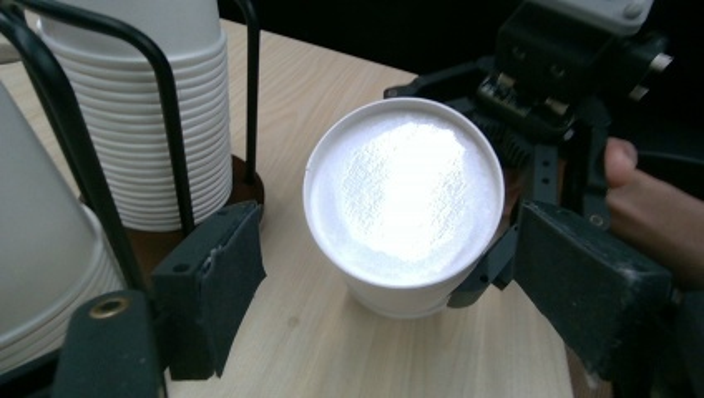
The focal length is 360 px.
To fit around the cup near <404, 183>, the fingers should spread 0.053 m.
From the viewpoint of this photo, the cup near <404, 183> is 0.098 m away.
